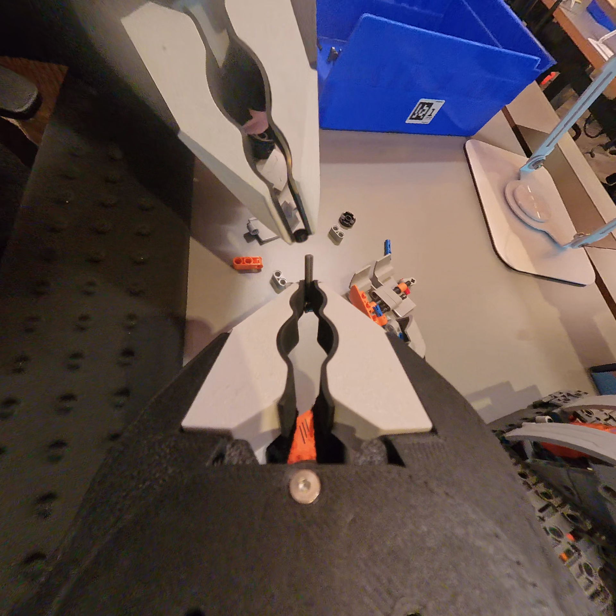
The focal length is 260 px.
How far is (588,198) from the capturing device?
1.425 feet

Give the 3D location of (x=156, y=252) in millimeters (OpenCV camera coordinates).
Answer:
(-103, -37, 175)

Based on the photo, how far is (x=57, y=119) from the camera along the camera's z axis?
0.19 metres

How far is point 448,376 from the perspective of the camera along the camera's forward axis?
0.748 feet

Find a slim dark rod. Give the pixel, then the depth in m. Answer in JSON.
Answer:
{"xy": [308, 271], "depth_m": 0.136}

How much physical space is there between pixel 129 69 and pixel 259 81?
5.3 centimetres

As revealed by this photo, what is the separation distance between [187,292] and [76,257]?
65 mm

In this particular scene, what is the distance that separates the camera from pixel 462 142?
385 millimetres

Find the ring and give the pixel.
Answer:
(301, 235)

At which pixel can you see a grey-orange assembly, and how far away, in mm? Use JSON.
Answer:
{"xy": [383, 300], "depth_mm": 222}

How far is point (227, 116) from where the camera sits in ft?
0.35

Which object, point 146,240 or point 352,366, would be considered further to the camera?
point 146,240

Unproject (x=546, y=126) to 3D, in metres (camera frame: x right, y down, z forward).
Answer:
(0.455, -0.346, 0.494)

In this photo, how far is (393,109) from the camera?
0.999 feet

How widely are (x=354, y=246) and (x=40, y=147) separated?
9.88 inches

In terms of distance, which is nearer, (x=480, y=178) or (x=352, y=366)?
(x=352, y=366)

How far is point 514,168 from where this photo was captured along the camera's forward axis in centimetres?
39.2

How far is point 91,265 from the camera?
159 millimetres

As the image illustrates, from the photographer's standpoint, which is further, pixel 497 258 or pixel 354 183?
pixel 497 258

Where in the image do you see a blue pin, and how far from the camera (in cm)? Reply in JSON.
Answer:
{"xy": [387, 246], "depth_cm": 25.9}

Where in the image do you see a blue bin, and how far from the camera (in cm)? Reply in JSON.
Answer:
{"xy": [416, 73], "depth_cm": 26.8}

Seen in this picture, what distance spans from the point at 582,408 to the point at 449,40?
331 millimetres

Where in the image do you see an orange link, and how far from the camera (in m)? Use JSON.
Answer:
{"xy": [247, 262], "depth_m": 0.211}
